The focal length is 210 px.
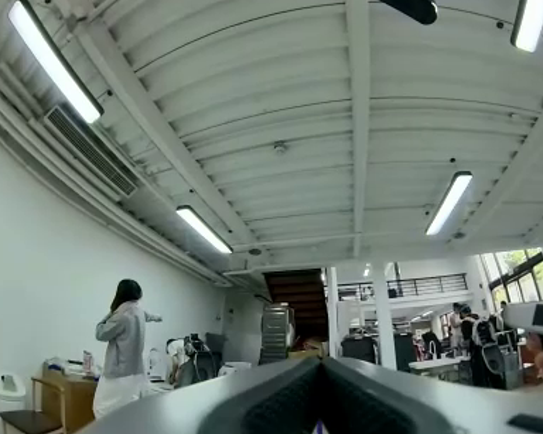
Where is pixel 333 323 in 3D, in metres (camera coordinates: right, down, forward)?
(1.105, 1.986, 3.546)

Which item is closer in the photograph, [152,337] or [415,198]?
[415,198]

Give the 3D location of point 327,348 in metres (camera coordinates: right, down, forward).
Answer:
(0.997, 2.517, 3.492)

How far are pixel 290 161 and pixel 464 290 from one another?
733.7 cm

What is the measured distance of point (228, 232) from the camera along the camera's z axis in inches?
143.96

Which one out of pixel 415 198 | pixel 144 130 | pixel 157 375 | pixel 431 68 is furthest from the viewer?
pixel 157 375

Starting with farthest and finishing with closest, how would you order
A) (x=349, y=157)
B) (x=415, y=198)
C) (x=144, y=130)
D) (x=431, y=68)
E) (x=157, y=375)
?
(x=157, y=375), (x=415, y=198), (x=349, y=157), (x=144, y=130), (x=431, y=68)

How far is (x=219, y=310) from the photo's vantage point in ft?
16.570

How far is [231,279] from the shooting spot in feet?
16.280

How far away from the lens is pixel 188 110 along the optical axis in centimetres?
187.4

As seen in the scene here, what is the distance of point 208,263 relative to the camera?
188.40 inches

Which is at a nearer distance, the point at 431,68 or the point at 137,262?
the point at 431,68

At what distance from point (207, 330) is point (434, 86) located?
5.548 m

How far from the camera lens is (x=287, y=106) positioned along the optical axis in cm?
177.0

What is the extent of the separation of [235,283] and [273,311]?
146.4cm

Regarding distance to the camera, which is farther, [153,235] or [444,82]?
[153,235]

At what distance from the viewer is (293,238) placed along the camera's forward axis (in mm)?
3671

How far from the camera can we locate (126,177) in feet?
7.762

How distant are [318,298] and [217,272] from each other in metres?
2.439

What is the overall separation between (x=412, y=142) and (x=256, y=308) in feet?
17.121

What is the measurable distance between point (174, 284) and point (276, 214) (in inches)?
96.79

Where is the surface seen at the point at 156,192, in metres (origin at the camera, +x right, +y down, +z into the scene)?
(-1.409, -0.316, 2.581)

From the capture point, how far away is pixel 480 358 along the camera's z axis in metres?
1.683
